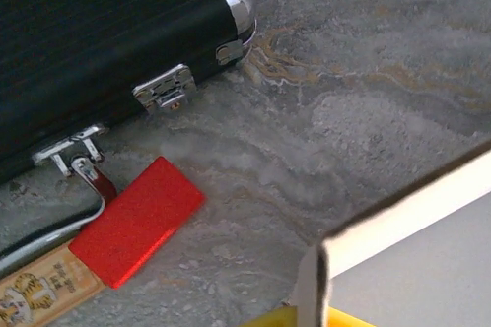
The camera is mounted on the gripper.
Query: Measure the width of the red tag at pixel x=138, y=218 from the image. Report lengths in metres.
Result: 0.030 metres
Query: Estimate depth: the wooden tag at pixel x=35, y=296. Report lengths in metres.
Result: 0.185 metres
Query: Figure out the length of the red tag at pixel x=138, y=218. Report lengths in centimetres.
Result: 6.0 centimetres
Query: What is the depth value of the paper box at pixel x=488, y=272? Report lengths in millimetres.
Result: 233 millimetres
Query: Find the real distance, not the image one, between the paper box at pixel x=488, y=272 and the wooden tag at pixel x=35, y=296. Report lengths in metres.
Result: 0.247 metres
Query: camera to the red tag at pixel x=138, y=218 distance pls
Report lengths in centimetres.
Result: 18.0 centimetres
